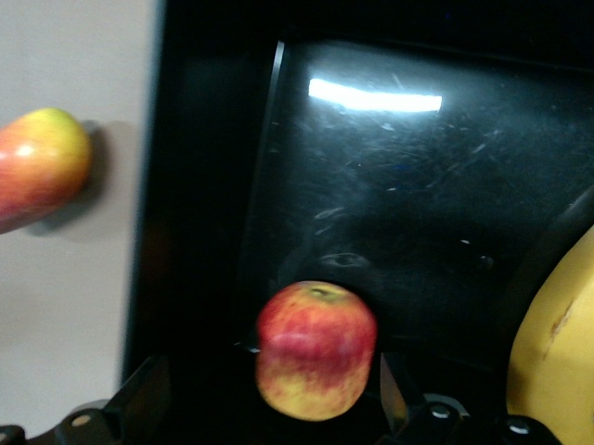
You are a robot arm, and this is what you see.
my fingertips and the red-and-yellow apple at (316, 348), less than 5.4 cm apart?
yes
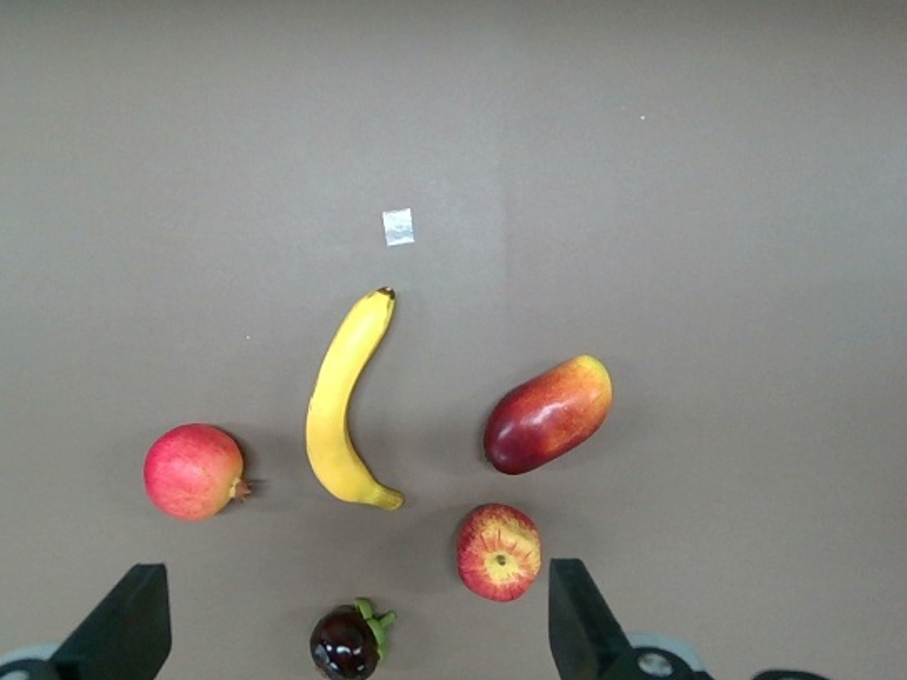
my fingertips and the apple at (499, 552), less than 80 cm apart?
yes
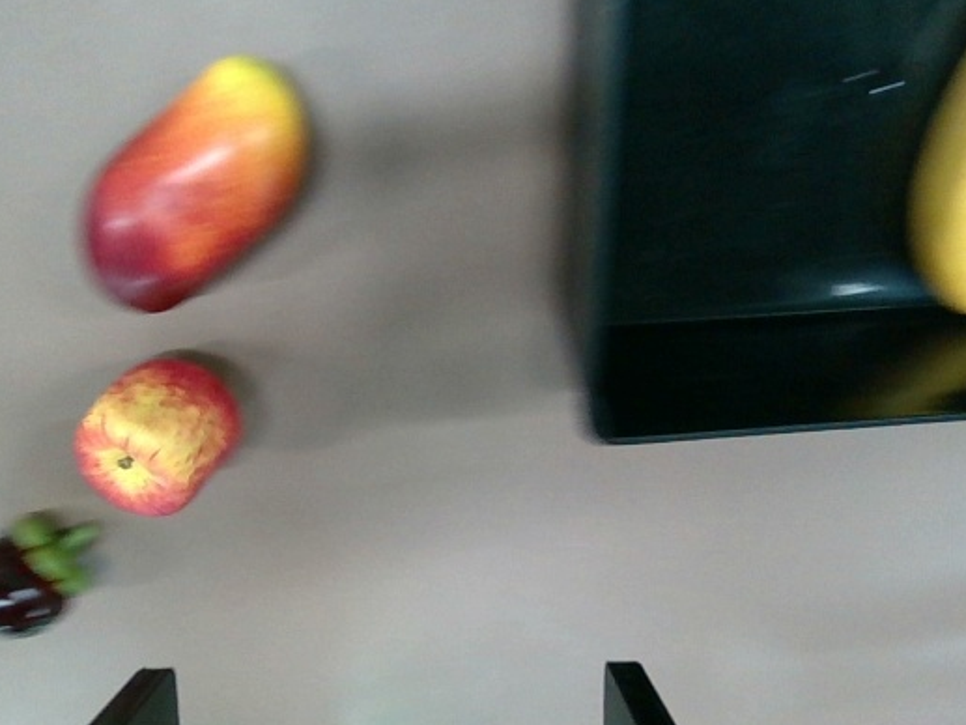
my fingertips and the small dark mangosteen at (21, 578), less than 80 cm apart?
yes
